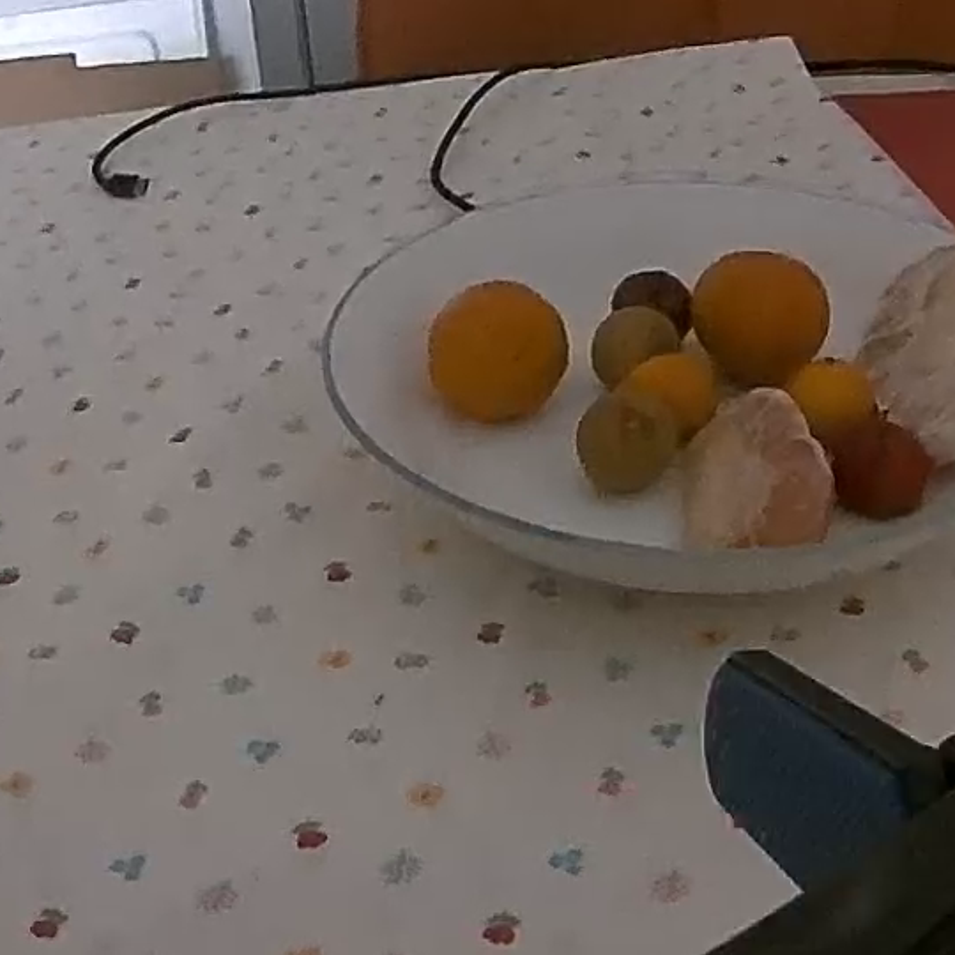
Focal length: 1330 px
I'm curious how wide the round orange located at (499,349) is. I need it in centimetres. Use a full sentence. To grasp the round orange located at (499,349), the gripper must open about 4.0 cm.
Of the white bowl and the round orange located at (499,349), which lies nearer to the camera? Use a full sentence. From the camera's viewpoint, the closer of the white bowl and the round orange located at (499,349) is the round orange.
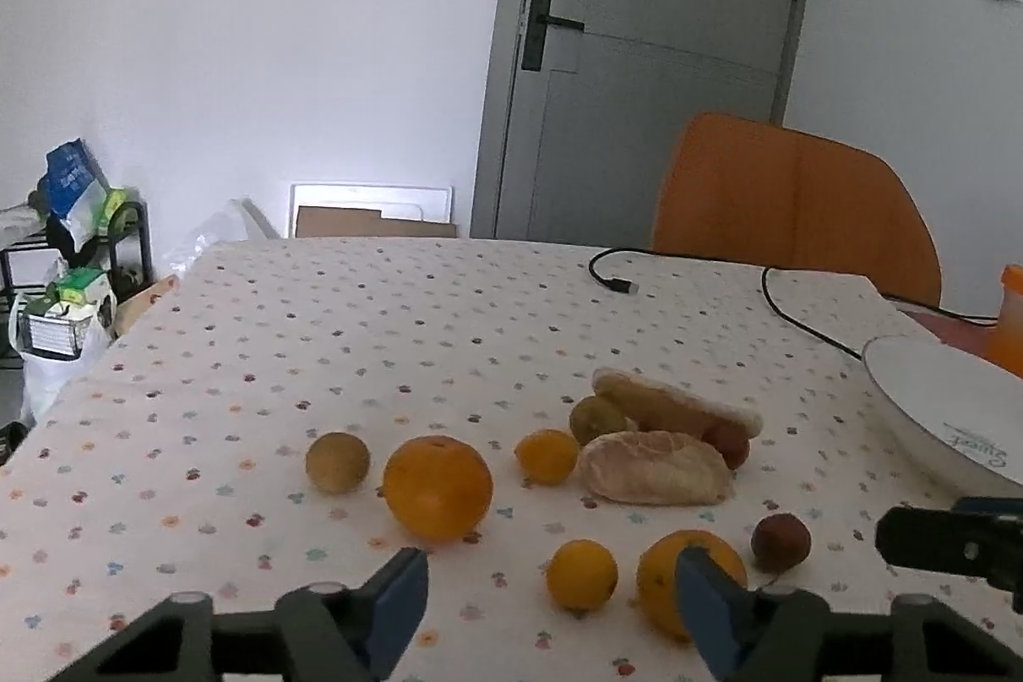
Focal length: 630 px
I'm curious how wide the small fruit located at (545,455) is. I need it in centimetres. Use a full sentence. To grasp the small fruit located at (545,455), the gripper must open about 2.7 cm.
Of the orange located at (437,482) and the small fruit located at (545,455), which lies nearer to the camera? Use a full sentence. From the camera's viewpoint, the closer of the orange located at (437,482) and the small fruit located at (545,455) is the orange.
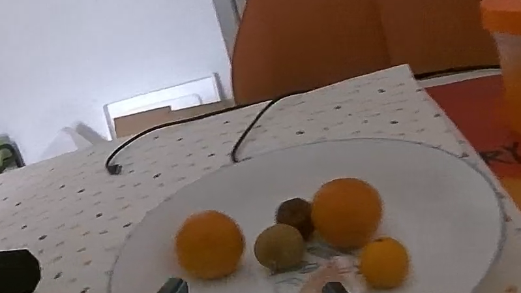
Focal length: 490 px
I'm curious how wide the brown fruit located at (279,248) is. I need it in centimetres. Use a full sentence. To grasp the brown fruit located at (279,248), the gripper must open about 2.8 cm.
